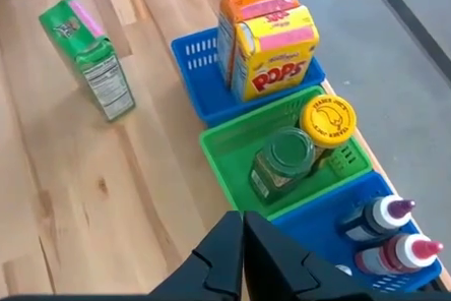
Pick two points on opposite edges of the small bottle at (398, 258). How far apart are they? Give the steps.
True span ≈ 3.4 cm
Edge pixels: (397, 235), (400, 273)
Span in pixels = √((400 - 397)² + (273 - 235)²) = 38 px
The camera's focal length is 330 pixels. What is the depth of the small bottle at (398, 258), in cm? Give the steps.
Depth = focal length × true span / span in pixels = 330 × 3.4 / 38 = 29.5 cm
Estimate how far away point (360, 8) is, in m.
1.55
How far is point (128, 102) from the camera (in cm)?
40.3
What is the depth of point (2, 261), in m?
0.36
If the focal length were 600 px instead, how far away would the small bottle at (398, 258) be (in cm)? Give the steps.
Depth = focal length × true span / span in pixels = 600 × 3.4 / 38 = 53.7 cm
